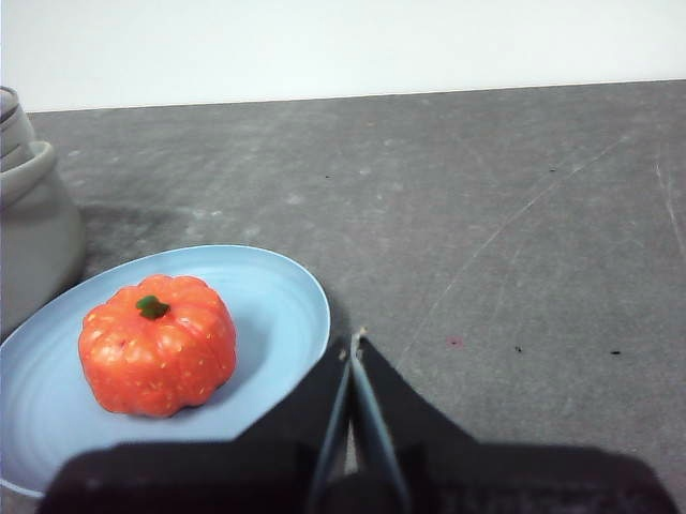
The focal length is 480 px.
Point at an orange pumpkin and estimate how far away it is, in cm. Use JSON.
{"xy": [158, 345], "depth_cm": 23.9}
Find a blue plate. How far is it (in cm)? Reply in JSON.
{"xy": [54, 420], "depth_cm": 27.0}
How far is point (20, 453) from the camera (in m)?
0.25
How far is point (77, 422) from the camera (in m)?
0.27
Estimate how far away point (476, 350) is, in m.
0.29
